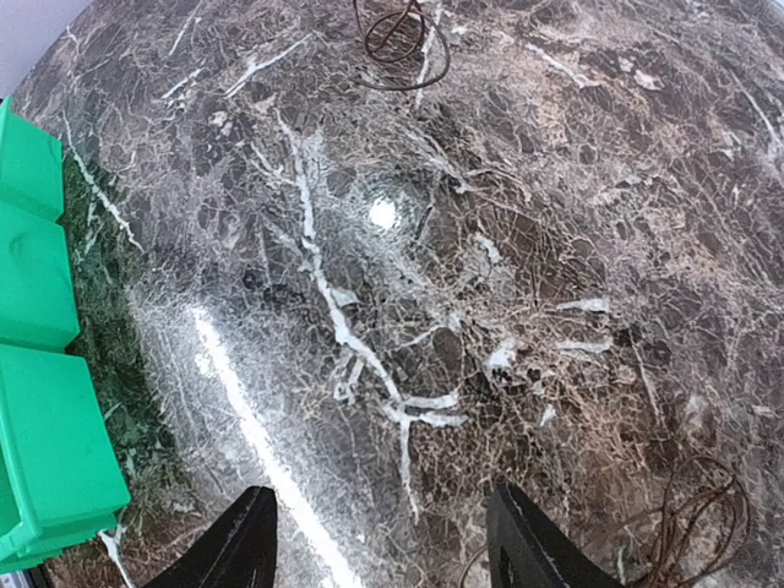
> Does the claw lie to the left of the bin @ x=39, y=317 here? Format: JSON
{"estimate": false}
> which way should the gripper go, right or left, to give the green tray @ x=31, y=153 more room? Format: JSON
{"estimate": "right"}
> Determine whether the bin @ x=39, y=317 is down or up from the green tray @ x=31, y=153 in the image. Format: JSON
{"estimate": "down"}
